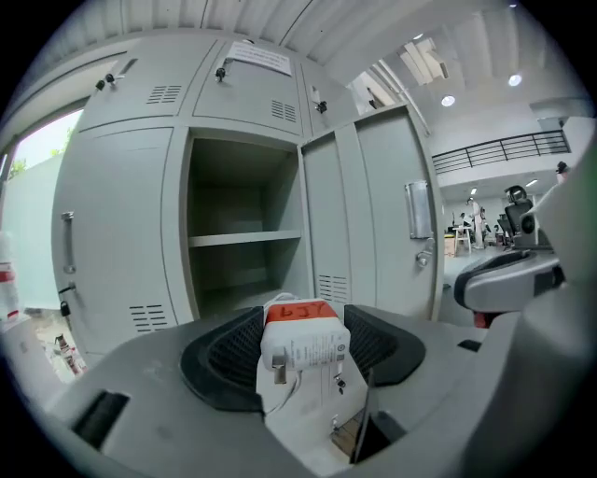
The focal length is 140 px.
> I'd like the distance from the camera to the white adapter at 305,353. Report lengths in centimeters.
6.5cm
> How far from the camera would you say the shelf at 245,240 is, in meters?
0.287m
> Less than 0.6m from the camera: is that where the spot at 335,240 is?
yep
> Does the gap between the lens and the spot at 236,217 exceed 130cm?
nope
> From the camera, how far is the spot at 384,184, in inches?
8.4in
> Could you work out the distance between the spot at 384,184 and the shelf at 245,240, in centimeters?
28.8cm
